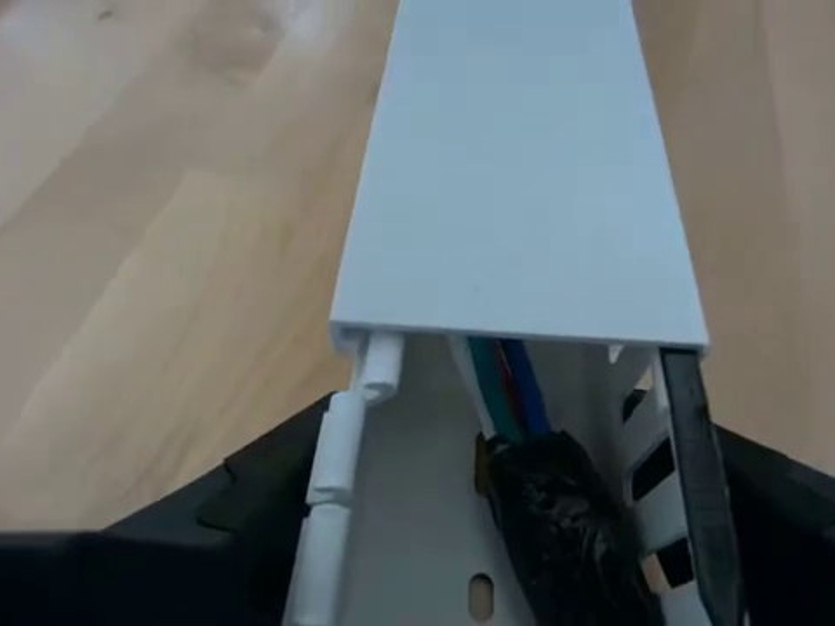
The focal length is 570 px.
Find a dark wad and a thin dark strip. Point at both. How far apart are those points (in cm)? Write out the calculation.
Dark wad: at (552, 505), depth ≈ 8.5 cm
Thin dark strip: at (691, 479), depth ≈ 6.9 cm
Difference in the image plane ≈ 1.6 cm
Depth difference = 8.5 - 6.9 = 1.6 cm
Total distance = √(difference in the image plane² + depth difference²) = √(1.6² + 1.6²) = 2.3 cm
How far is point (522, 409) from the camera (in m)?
0.090
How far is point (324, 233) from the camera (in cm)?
15.2
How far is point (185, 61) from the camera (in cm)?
20.3
